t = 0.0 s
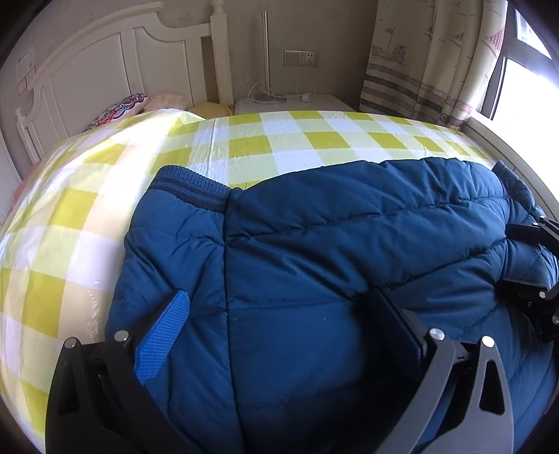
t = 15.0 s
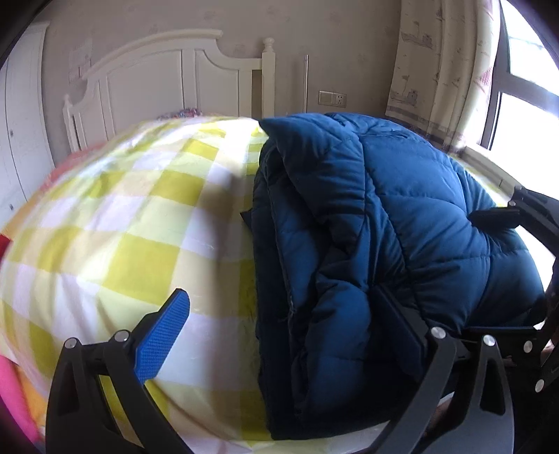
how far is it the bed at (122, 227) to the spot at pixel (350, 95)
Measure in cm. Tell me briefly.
That's roughly 129.9 centimetres.
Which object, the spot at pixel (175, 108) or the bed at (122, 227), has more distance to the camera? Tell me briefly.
The spot at pixel (175, 108) is more distant.
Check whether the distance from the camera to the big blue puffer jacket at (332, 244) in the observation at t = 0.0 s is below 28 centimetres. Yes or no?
Yes.
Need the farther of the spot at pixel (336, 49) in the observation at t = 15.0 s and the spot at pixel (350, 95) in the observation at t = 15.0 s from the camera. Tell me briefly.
That would be the spot at pixel (350, 95) in the observation at t = 15.0 s.
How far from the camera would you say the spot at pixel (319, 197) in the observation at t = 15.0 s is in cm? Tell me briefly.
Around 11.8 centimetres.
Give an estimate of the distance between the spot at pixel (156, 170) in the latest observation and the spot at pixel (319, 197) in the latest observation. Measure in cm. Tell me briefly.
Estimated: 21.1 centimetres.
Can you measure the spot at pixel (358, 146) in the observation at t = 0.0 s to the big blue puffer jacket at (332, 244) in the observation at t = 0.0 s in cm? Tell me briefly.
I get 21.1 centimetres.
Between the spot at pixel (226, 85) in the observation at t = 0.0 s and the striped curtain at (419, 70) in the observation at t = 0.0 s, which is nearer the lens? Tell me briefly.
I'd say the striped curtain at (419, 70) in the observation at t = 0.0 s.
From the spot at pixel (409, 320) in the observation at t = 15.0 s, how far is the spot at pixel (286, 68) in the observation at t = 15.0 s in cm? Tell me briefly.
Somewhere around 124.4 centimetres.
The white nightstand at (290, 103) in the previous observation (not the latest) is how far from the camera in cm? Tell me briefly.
Close to 81.3 centimetres.
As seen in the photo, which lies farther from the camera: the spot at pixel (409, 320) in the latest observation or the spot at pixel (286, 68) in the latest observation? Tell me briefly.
The more distant is the spot at pixel (286, 68) in the latest observation.
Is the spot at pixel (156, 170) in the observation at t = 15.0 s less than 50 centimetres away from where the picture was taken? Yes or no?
Yes.
